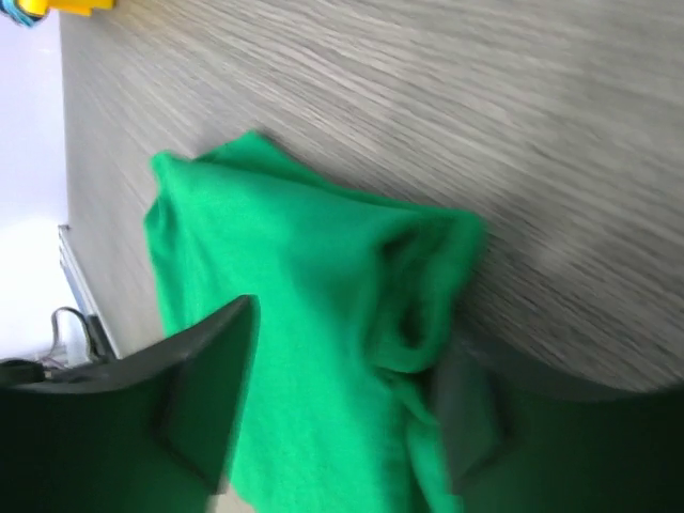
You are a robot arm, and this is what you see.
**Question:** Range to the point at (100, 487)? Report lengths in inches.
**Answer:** 2.5 in

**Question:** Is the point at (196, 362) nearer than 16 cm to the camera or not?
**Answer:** yep

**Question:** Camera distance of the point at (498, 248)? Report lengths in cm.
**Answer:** 12.9 cm

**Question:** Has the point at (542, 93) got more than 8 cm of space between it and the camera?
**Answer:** yep

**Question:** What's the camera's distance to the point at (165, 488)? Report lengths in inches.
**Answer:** 3.2 in

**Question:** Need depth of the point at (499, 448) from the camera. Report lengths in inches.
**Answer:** 3.0 in

